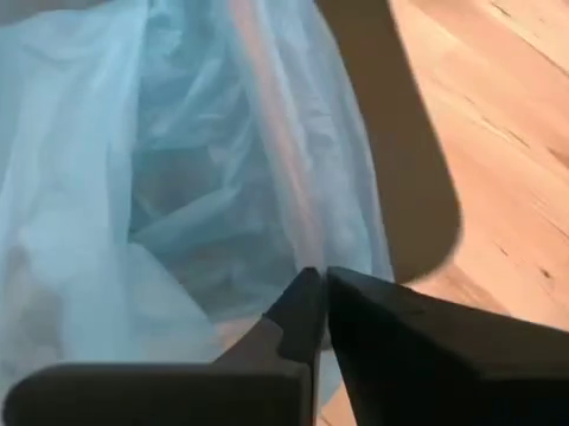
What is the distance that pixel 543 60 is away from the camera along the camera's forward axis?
378 millimetres

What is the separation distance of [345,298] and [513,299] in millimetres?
321

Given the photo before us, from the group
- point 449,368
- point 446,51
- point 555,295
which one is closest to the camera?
point 449,368

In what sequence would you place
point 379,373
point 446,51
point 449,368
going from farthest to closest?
1. point 446,51
2. point 379,373
3. point 449,368

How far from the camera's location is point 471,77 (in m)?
0.380

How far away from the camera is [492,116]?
37.1 cm

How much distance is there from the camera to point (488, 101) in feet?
1.227

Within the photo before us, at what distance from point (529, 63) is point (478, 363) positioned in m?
0.432

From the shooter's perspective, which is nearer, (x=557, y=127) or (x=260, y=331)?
(x=260, y=331)

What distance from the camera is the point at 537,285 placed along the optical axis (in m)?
0.338

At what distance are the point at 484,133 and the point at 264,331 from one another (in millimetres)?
373

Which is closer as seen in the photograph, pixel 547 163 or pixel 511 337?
pixel 511 337

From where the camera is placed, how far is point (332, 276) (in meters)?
0.096

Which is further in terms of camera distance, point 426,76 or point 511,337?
point 426,76

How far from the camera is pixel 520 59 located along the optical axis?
38.0 centimetres

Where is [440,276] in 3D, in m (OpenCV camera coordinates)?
(0.141, 0.057, 0.346)

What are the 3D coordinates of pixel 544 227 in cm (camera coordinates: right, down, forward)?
(23.8, 1.4, 34.7)

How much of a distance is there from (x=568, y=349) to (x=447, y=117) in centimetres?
36.5

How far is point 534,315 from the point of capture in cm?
33.4

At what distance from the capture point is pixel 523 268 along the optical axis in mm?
342

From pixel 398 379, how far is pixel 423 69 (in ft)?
1.261

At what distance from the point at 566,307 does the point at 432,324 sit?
36.0 cm

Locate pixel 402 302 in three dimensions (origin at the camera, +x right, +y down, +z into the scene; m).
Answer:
(0.022, 0.017, 0.072)
